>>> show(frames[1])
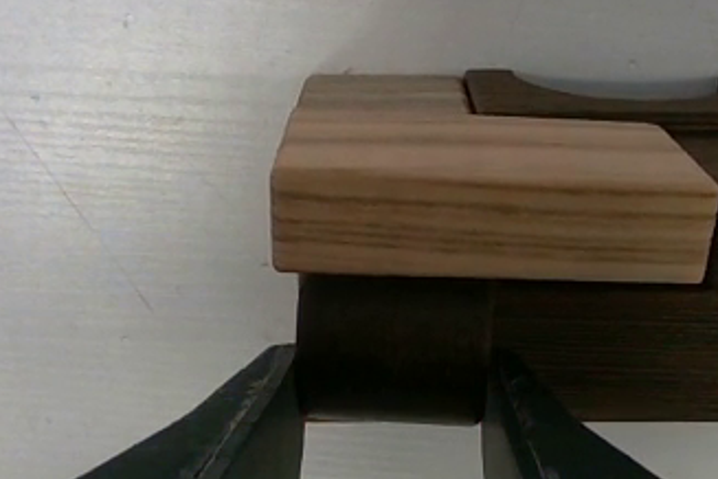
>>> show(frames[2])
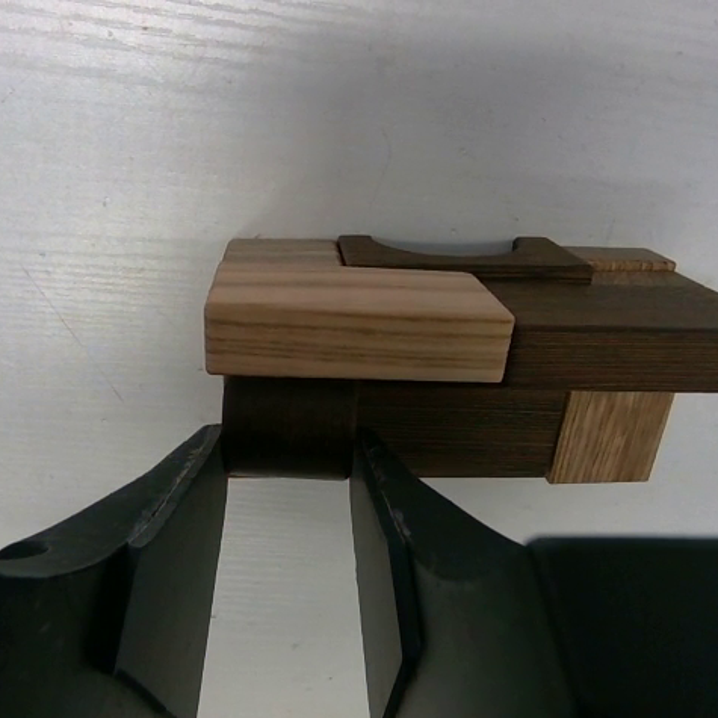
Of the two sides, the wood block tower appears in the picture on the right.
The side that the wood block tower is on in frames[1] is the right.
